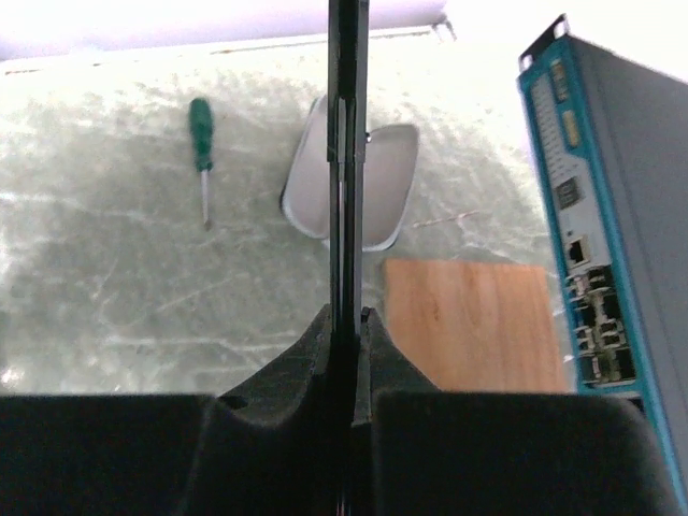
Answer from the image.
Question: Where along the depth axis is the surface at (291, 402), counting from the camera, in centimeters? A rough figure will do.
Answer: Roughly 7 cm.

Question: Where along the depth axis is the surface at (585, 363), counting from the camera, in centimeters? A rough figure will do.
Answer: Roughly 23 cm.

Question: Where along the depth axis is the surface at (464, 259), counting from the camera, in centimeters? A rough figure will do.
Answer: Roughly 59 cm.

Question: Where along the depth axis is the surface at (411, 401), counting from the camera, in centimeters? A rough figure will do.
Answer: Roughly 3 cm.

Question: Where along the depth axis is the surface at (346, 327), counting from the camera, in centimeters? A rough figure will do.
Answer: Roughly 11 cm.

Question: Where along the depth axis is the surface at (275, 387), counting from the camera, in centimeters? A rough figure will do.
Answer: Roughly 8 cm.

